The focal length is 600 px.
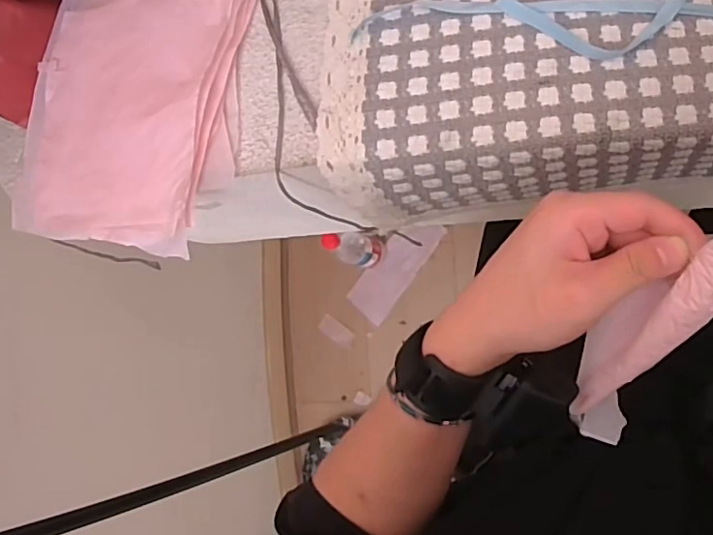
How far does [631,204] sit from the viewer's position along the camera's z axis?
25.2 centimetres

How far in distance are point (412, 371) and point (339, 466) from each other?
9.8cm

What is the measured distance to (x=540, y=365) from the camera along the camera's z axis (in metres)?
0.306

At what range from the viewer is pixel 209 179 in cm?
42.9

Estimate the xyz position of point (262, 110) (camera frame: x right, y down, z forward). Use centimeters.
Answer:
(-7.3, -11.2, 42.6)

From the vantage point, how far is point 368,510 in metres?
0.346

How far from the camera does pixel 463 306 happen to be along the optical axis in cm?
29.2

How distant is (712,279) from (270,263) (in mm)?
1227

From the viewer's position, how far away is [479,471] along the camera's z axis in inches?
15.46

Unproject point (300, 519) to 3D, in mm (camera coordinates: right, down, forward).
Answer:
(-48, 169, 383)

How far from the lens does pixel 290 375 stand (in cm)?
140.9

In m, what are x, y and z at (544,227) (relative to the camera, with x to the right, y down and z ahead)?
(0.085, -0.018, 0.259)

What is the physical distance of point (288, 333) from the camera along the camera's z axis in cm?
142.7

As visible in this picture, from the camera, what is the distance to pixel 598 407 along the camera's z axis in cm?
31.0
